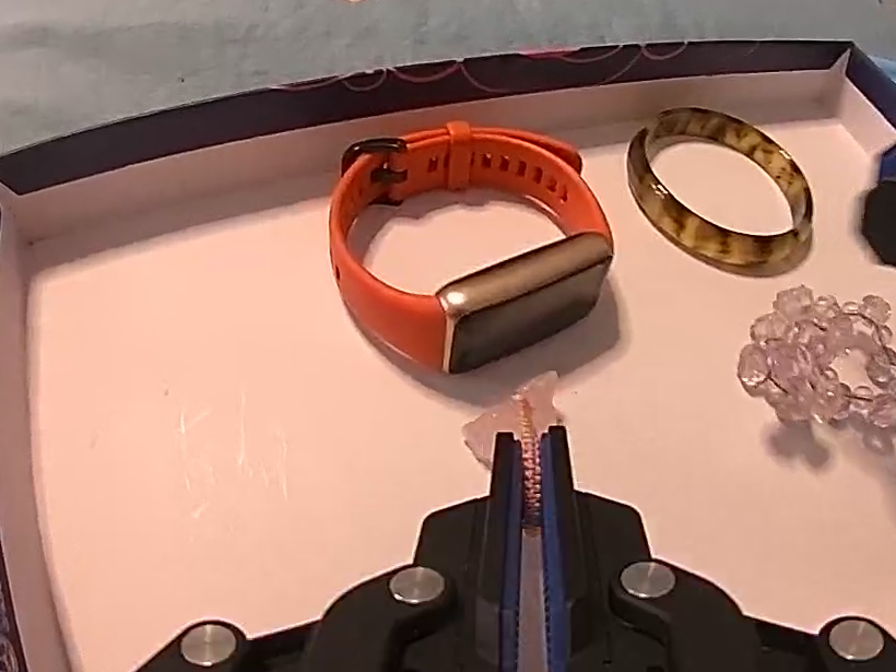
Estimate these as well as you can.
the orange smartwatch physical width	6 centimeters.
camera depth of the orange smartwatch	14 centimeters.
